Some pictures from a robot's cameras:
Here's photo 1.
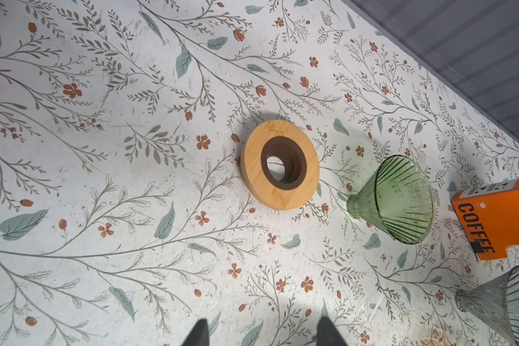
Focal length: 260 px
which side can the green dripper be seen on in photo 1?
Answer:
right
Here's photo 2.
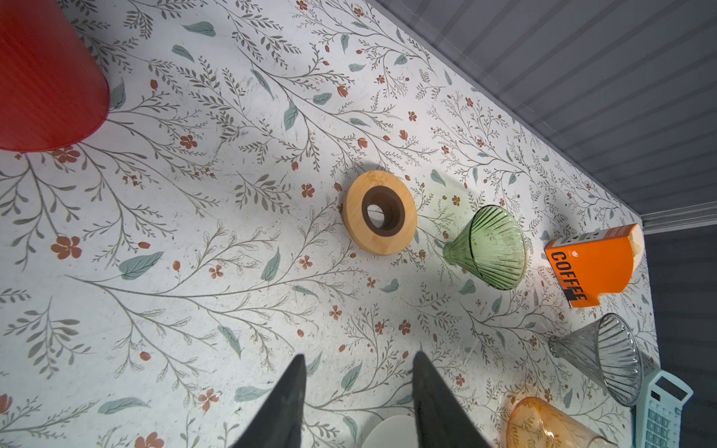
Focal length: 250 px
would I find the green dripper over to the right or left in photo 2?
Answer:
right
